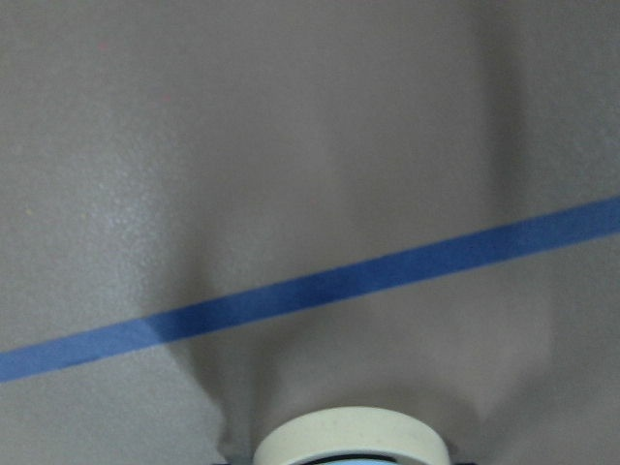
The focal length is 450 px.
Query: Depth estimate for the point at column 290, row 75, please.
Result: 3.6 inches
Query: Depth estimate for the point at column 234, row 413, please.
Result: 5.7 inches
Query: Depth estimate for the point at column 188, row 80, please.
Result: 3.6 inches
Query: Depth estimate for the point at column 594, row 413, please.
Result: 5.8 inches
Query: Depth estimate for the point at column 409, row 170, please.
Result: 4.0 inches
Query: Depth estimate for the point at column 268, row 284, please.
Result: 4.7 inches
